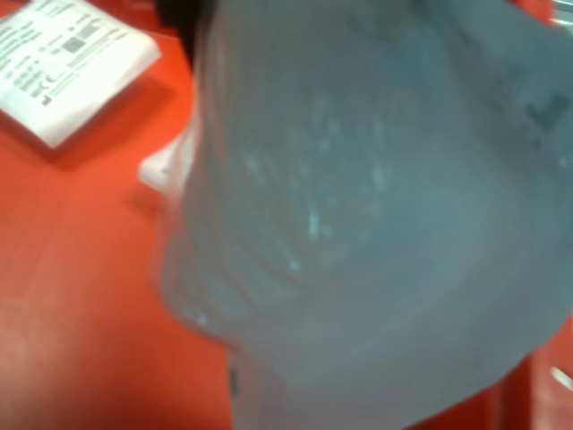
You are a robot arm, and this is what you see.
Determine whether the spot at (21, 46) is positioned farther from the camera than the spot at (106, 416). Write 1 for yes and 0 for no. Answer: 1
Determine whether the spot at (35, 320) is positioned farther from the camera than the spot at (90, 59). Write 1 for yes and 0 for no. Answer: 0
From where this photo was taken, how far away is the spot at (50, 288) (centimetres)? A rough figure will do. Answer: 22 centimeters.
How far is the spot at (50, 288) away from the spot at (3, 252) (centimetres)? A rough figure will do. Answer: 3 centimeters.
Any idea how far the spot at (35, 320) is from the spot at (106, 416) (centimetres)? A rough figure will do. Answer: 5 centimeters.
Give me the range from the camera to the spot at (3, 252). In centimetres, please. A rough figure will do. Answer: 23 centimeters.
